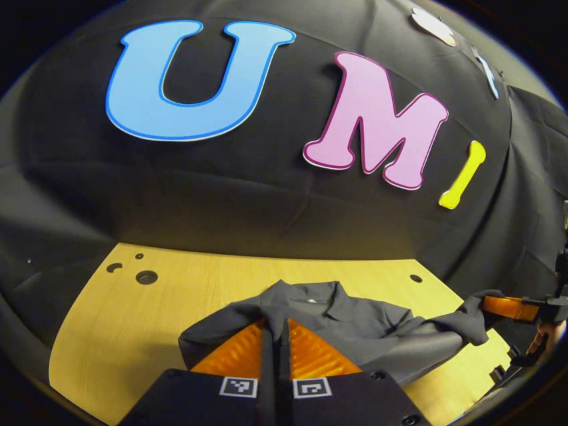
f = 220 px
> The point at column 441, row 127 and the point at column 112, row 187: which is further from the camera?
point at column 441, row 127
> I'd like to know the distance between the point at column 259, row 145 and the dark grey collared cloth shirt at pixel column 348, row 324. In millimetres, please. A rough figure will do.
460
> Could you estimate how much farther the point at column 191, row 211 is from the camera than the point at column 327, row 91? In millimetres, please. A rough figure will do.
91
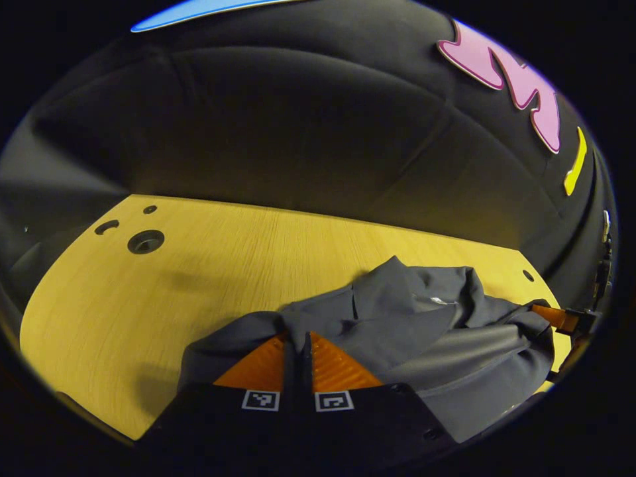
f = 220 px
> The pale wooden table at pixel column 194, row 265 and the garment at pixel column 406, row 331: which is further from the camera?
pale wooden table
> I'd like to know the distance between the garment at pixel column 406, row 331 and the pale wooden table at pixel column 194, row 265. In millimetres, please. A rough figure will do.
231
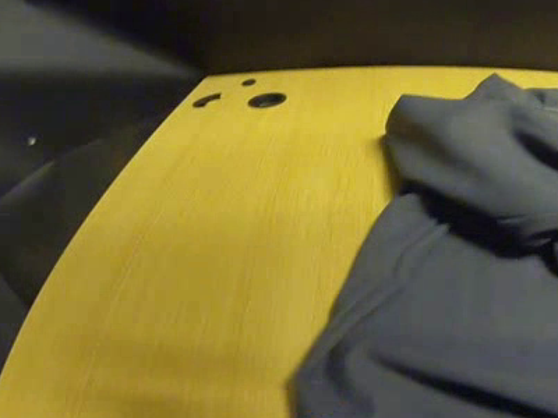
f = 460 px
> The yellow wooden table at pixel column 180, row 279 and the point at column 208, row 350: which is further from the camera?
yellow wooden table at pixel column 180, row 279
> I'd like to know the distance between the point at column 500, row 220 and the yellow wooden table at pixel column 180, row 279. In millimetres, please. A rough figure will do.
244
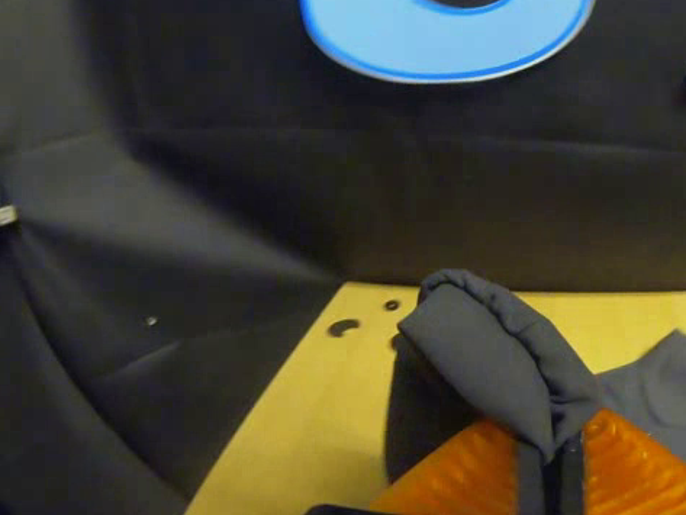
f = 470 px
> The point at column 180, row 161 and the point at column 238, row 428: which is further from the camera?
point at column 180, row 161
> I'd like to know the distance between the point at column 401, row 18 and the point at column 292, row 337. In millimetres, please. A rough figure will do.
510
